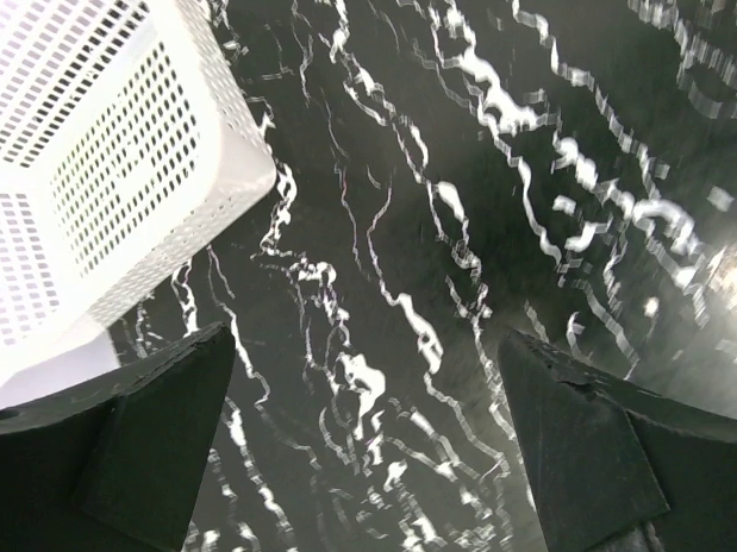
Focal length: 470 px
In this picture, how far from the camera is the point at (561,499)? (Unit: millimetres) approximately 101 mm
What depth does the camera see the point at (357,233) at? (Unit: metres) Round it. approximately 0.31 m
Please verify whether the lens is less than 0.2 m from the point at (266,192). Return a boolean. false
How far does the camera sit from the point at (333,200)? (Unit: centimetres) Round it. approximately 32 cm
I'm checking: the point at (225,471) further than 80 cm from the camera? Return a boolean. false
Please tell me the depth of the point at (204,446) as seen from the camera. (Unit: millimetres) approximately 126 mm
